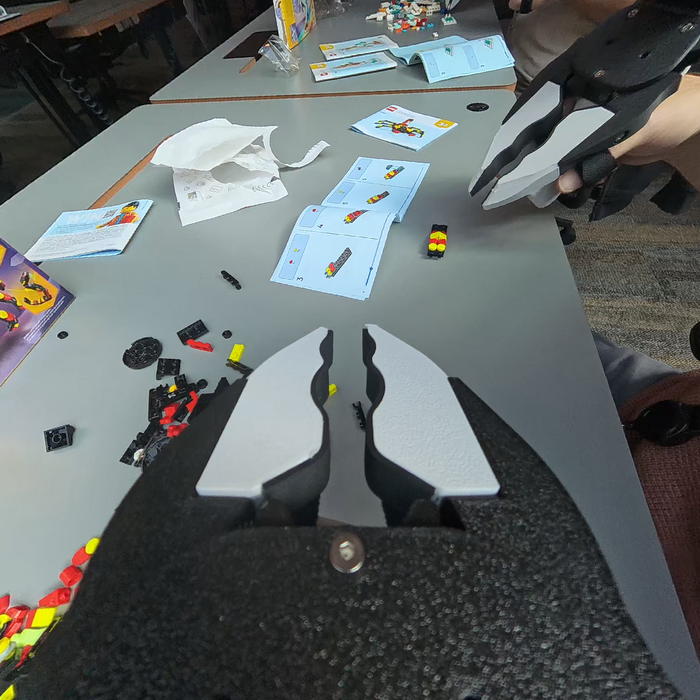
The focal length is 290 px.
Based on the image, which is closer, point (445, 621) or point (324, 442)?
point (445, 621)

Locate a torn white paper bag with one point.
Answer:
(223, 166)

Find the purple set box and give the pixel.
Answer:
(22, 303)

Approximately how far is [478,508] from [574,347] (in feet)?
0.752

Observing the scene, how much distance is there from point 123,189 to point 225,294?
1.020 ft

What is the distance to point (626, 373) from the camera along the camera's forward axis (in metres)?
0.334

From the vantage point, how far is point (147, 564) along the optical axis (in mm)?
51

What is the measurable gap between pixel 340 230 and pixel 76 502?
0.999 ft

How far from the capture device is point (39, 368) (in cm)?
26.3

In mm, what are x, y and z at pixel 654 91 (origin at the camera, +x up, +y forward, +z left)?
(169, 192, -199)

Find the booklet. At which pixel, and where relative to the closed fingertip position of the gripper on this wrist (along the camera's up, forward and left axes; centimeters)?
(341, 246), offset (9.6, 15.5, 0.9)

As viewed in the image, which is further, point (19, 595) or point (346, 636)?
point (19, 595)

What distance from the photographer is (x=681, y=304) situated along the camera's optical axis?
1.091 meters

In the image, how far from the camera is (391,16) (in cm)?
82.9

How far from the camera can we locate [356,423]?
21.2cm

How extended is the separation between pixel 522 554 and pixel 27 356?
0.396 metres

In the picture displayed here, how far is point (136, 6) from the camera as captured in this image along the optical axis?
1.729m

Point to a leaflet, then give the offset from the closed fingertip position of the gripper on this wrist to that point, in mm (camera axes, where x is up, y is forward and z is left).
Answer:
[90, 231], offset (140, 228, 327)

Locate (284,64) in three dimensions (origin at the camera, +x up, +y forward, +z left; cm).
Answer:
(62.1, 64.0, 14.3)

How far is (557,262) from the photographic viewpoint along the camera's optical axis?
281 millimetres

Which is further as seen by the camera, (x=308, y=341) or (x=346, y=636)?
(x=308, y=341)
